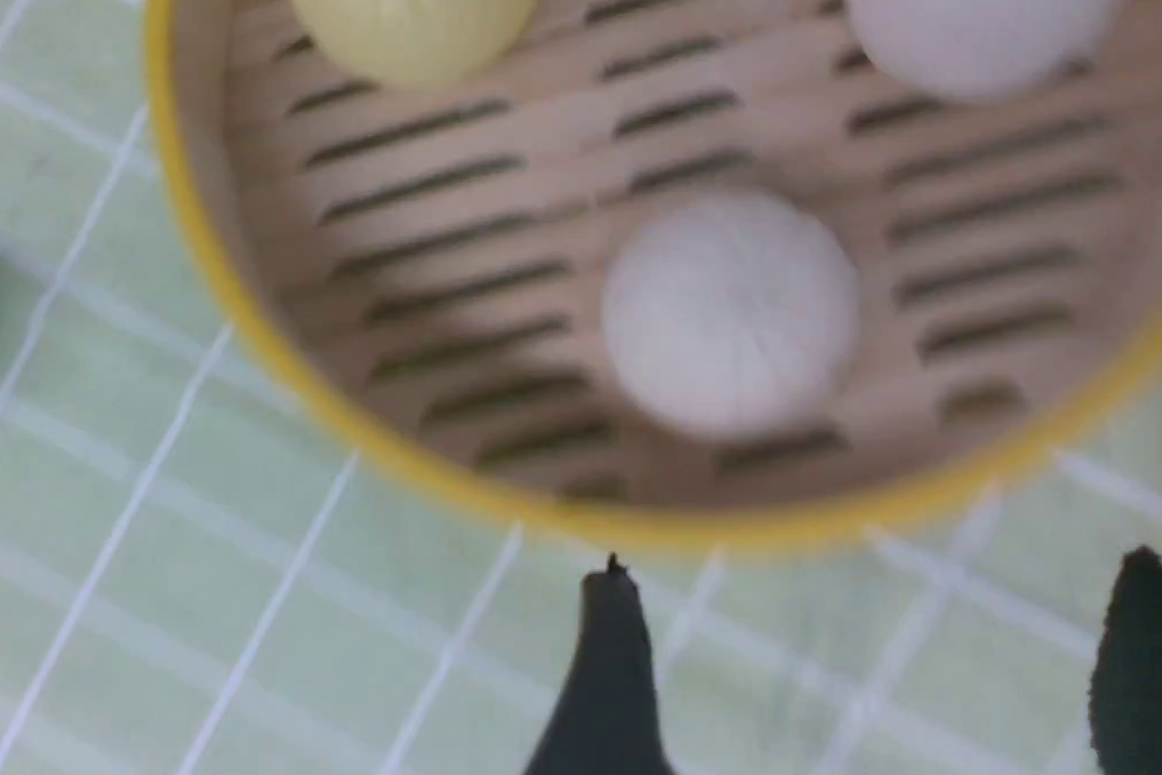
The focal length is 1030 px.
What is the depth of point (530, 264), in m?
0.236
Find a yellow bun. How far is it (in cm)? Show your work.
Location: (413, 29)
Endpoints: (307, 29), (523, 29)
Apparent size = 523 − 307 = 216 px
Actual size ≈ 4.3 cm
Distance from the camera = focal length × actual size / apparent size = 1030 × 4.3 / 216 = 20.5 cm
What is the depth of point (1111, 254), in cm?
21.4
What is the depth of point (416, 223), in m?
0.238
